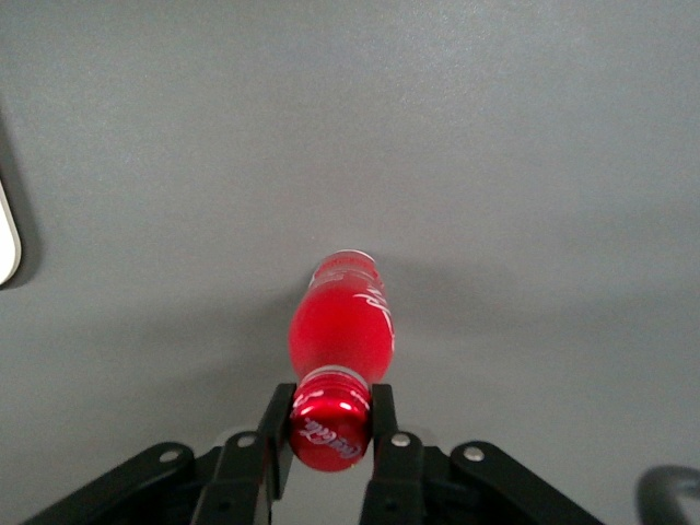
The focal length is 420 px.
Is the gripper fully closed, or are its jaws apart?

The gripper's jaws are apart, with a gap between them.

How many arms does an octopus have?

An octopus has eight arms.

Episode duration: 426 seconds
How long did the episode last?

426 seconds

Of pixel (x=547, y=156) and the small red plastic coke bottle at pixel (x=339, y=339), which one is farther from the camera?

pixel (x=547, y=156)

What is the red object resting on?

A plain grey surface.

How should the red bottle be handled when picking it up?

Grip it gently but firmly, without crushing it.

